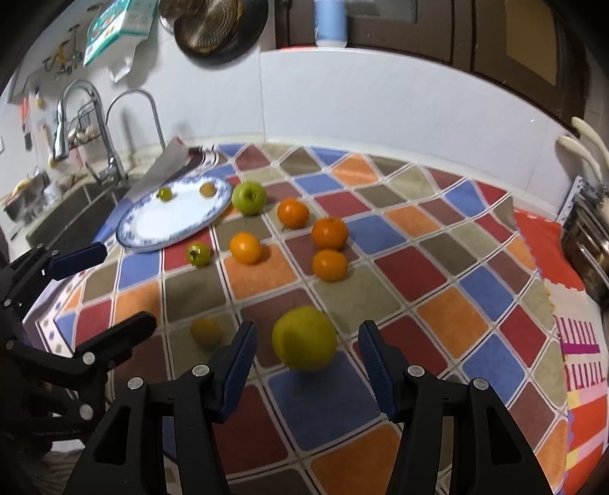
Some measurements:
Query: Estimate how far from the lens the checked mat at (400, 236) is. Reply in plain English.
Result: Estimated at 0.295m.
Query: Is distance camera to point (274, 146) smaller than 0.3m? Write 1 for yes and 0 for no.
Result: 0
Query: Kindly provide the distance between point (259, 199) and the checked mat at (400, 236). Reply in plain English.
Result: Somewhere around 0.197m.
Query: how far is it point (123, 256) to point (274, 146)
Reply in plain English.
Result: I get 0.349m.
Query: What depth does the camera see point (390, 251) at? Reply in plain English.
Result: 0.273m from the camera.
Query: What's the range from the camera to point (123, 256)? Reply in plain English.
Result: Maybe 0.272m.
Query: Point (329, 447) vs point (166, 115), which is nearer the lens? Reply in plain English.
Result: Should be point (329, 447).
